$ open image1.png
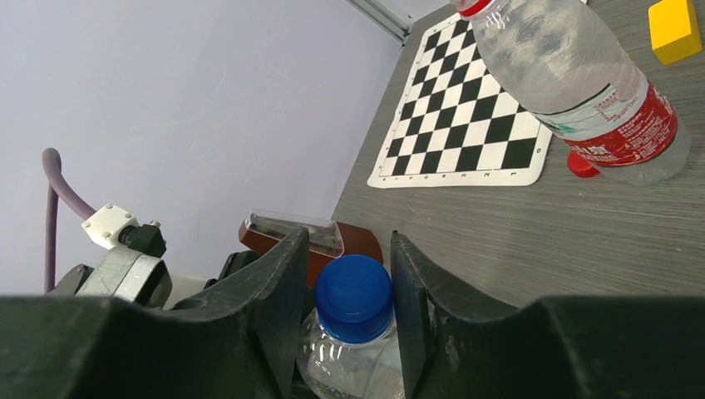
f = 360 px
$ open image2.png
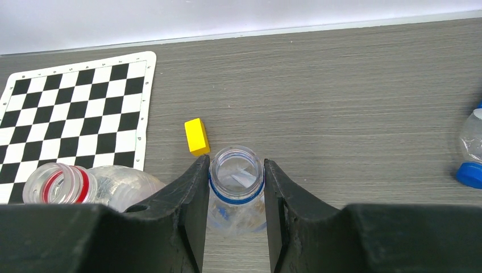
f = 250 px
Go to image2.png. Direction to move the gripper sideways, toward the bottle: left.
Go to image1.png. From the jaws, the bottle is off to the right as seen in the photo.
